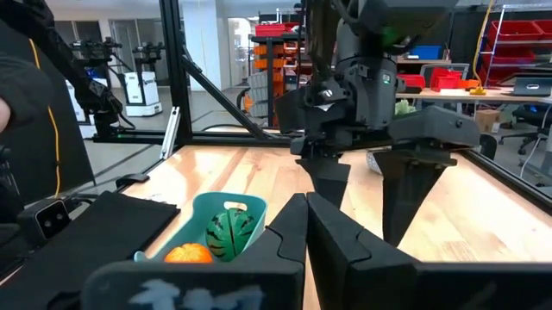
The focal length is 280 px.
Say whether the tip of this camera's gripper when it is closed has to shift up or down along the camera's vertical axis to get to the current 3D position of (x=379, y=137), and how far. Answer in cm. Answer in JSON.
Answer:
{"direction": "up", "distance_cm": 3.4}

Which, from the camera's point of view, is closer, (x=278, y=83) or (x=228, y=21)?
(x=278, y=83)

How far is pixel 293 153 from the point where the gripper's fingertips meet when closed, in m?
0.21

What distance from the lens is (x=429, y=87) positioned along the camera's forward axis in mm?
2282

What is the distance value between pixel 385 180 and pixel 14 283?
39.1cm

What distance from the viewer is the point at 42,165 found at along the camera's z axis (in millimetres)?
2067

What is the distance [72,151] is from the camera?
223.3 cm

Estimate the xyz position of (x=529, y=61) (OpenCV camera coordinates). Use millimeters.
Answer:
(3131, -1174, 3428)

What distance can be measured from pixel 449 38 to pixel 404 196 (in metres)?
4.09

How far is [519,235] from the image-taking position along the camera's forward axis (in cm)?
37.9

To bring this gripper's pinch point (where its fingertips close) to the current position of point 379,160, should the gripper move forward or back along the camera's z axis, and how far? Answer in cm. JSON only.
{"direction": "forward", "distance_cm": 10.5}

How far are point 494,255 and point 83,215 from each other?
1.830ft

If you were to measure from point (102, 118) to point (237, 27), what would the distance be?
14.280 ft

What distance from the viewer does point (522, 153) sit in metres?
2.86

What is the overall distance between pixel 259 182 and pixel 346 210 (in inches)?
7.02

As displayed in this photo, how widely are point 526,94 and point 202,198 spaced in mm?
2458

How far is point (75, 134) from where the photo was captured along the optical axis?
2.25m

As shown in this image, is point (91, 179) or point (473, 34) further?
point (473, 34)

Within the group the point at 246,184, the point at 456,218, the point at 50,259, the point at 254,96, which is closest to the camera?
the point at 50,259

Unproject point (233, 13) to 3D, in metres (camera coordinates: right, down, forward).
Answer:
(-0.723, -2.343, 4.547)

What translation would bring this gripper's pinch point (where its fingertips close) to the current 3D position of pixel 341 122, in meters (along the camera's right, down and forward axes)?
(0.046, -0.048, 0.136)

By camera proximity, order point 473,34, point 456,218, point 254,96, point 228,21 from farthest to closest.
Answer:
point 228,21, point 473,34, point 254,96, point 456,218

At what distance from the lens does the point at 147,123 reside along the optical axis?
11.614 ft

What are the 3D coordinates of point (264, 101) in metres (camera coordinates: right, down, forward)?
(-0.121, -0.513, 2.614)

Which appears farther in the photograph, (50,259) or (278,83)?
(278,83)

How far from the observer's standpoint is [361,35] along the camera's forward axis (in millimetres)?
227

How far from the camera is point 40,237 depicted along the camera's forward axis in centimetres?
35.8
